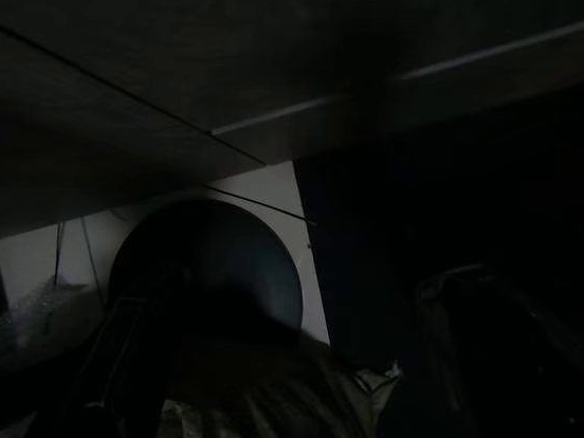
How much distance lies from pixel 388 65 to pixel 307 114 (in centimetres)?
10.5

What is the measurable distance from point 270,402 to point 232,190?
1.148 feet

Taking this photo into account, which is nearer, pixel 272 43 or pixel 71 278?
pixel 272 43

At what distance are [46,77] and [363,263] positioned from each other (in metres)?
0.520

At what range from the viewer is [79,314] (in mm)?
726

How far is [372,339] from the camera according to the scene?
2.135ft

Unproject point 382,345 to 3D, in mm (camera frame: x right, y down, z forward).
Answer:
(137, 192, 647)

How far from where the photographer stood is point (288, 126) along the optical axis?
43.8 centimetres

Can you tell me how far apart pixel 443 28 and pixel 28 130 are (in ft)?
0.932

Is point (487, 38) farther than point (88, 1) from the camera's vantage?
Yes

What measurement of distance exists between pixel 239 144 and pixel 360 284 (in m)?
0.313

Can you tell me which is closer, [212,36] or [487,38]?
[212,36]

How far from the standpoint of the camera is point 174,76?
26.1 centimetres

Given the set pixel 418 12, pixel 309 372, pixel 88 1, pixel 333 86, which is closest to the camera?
pixel 88 1

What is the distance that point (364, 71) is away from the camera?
32.4cm

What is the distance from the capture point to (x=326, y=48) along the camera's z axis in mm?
264

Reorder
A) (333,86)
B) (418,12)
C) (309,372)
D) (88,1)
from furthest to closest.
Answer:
(309,372) > (333,86) > (418,12) > (88,1)

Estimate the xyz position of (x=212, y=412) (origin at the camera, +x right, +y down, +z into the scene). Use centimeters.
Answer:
(-7.5, 18.2, 39.5)

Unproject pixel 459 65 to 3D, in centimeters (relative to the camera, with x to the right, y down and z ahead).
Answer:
(14.2, -13.0, 36.5)

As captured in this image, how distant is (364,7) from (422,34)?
7.0 cm

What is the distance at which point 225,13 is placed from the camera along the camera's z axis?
0.665 feet

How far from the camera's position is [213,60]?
250mm

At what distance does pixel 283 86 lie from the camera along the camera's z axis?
0.318 metres
